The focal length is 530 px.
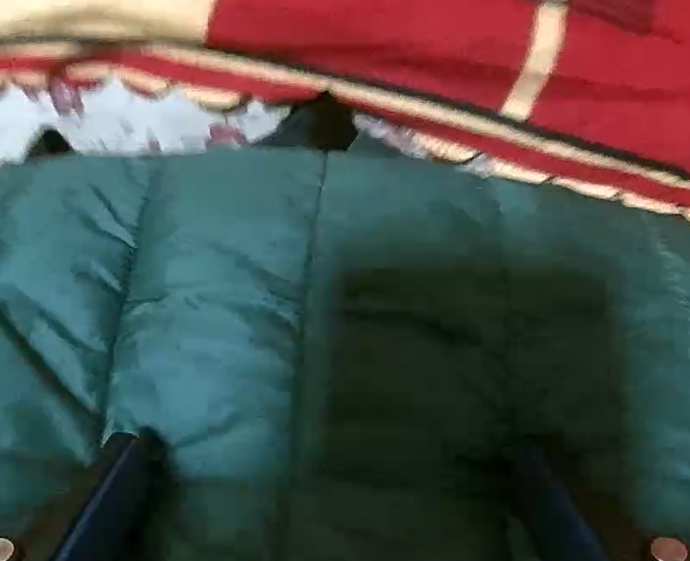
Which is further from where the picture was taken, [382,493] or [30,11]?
[30,11]

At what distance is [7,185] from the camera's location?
161mm

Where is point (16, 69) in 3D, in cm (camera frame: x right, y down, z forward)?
(-17.2, -11.4, 22.6)

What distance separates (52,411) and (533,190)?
14.9 centimetres

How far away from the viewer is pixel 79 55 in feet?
0.727

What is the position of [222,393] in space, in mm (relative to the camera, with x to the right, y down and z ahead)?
(-28, 25, 116)

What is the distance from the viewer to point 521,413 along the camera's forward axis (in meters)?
0.116

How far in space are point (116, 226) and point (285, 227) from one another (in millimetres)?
52

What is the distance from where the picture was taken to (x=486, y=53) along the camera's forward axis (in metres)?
0.210

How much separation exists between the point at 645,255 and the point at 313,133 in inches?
5.33

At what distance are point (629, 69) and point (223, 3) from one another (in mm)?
185

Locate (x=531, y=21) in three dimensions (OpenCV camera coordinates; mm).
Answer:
(83, -114, 203)

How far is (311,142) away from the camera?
21.1 cm

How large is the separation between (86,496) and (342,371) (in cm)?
6.2

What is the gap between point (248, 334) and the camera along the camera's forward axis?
0.402 ft

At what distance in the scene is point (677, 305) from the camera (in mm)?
131

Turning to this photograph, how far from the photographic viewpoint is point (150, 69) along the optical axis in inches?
8.95

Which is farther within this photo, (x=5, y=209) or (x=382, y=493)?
(x=5, y=209)

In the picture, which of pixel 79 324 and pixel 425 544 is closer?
pixel 425 544

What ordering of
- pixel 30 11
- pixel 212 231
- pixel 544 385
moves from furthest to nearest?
pixel 30 11 → pixel 212 231 → pixel 544 385

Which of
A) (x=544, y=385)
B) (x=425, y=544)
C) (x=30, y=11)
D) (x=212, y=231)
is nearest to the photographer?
(x=425, y=544)

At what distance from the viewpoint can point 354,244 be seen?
0.138 meters

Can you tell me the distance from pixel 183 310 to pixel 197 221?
0.095 feet
